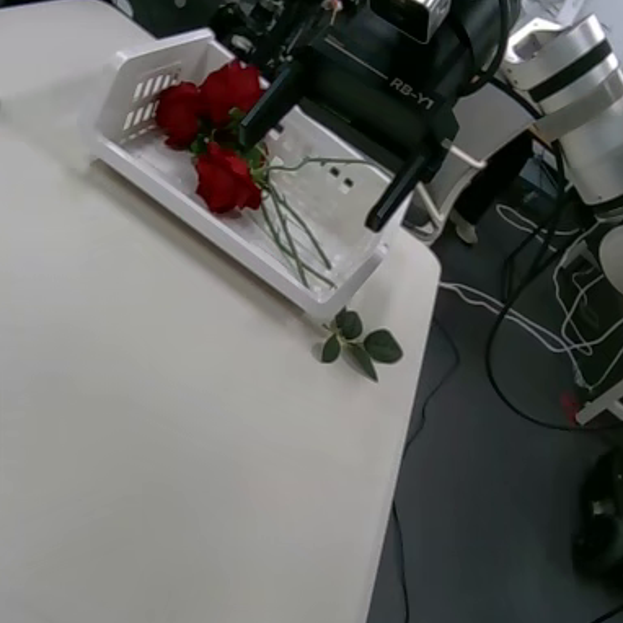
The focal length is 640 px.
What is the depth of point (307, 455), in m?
0.634
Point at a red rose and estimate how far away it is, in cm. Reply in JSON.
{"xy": [222, 178], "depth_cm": 76.2}
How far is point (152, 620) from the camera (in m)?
0.446
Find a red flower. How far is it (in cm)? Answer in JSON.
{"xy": [180, 113], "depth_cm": 80.4}
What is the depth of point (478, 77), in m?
0.430
